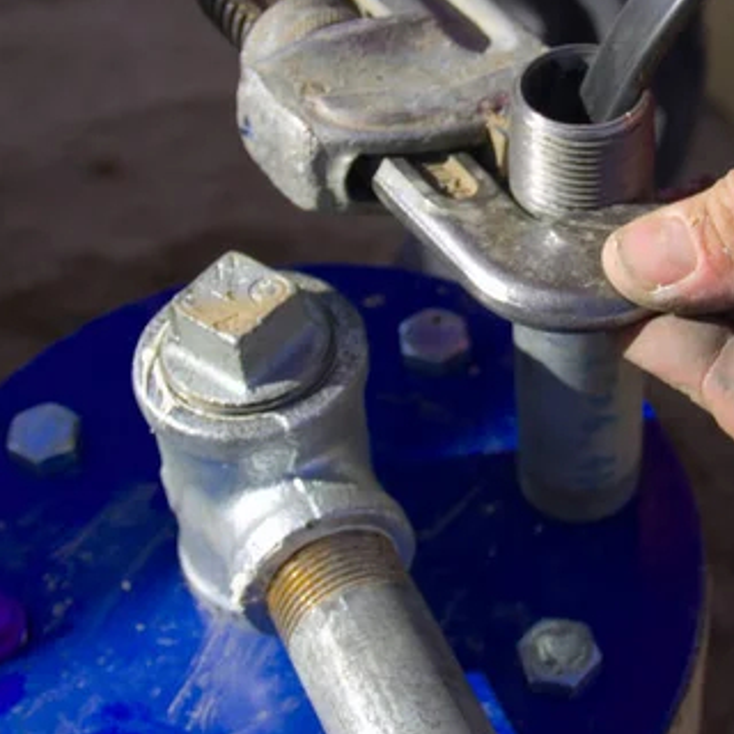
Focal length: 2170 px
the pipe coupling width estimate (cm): 4.8
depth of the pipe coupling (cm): 49.6
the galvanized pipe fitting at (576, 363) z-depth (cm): 52.5
